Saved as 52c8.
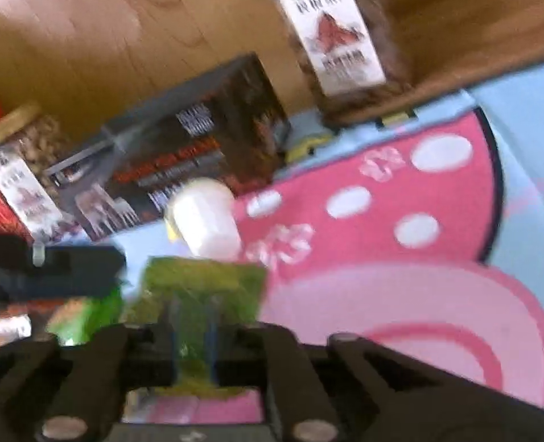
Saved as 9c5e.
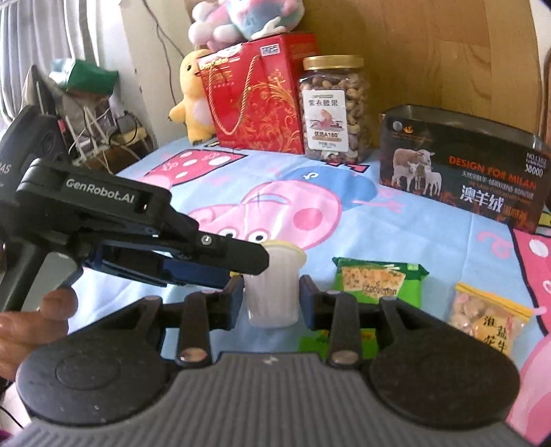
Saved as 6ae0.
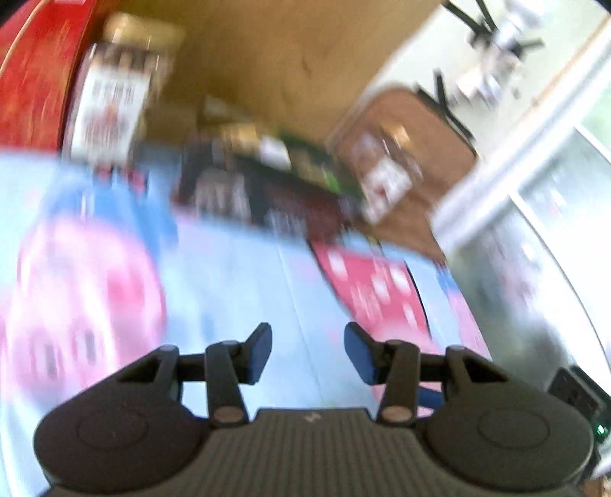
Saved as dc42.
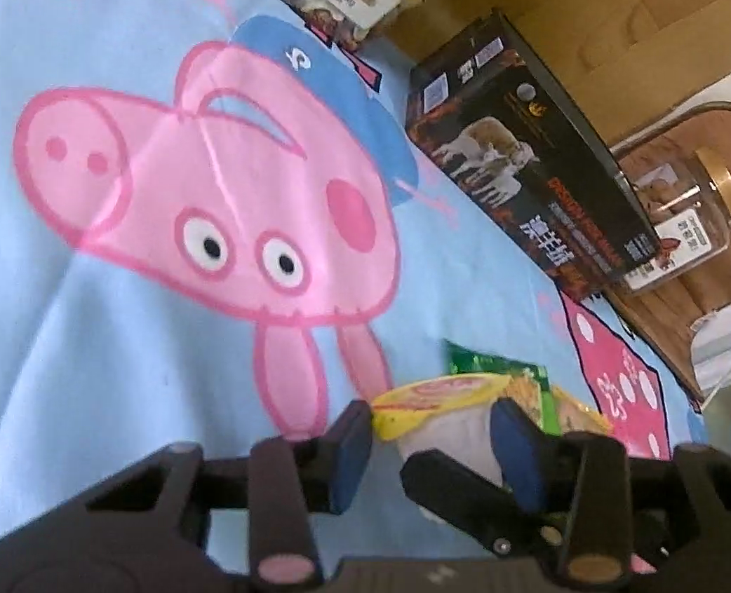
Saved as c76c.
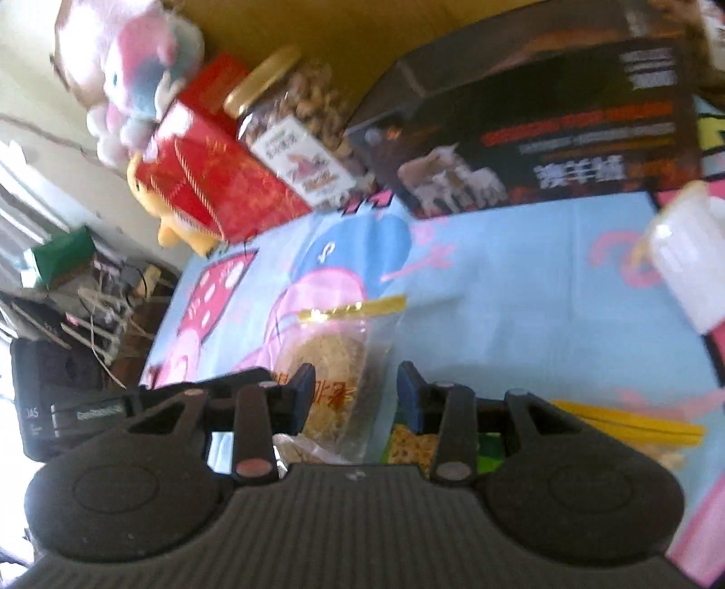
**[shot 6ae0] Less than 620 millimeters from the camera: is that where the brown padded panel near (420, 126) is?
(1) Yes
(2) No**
1

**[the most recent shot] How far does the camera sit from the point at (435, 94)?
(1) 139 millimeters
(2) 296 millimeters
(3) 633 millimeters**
1

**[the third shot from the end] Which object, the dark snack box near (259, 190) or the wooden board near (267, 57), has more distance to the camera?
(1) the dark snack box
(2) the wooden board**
2

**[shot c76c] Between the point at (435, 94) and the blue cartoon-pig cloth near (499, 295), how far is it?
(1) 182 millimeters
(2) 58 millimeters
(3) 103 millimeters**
3

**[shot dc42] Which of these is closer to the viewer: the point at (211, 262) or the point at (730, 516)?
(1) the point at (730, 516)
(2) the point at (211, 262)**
1

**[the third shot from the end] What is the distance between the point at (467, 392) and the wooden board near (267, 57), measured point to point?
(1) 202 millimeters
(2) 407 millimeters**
2

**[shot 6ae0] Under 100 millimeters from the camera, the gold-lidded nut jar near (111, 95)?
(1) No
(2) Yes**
1

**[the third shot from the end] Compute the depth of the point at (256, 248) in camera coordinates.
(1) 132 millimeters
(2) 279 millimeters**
2

